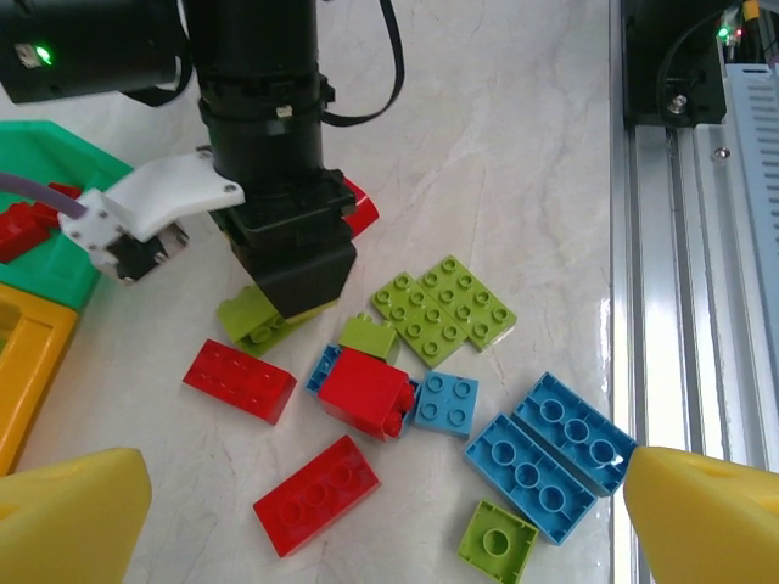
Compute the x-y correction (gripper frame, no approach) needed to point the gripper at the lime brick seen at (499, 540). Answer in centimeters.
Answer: Right: 5.9 centimetres; down: 14.5 centimetres
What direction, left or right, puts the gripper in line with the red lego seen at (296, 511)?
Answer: Left
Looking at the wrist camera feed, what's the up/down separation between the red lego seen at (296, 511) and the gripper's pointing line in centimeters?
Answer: Down: 14.6 centimetres
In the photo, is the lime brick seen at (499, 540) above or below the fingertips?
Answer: Below
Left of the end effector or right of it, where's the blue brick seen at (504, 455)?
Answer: Right
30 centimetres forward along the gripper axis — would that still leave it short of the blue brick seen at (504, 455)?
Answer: Nope
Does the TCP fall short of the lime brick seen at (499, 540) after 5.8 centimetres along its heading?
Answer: Yep
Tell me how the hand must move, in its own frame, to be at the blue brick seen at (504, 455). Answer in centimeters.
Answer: Right: 6.6 centimetres; down: 12.0 centimetres; forward: 12.5 centimetres
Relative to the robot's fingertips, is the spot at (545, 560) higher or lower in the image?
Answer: Lower
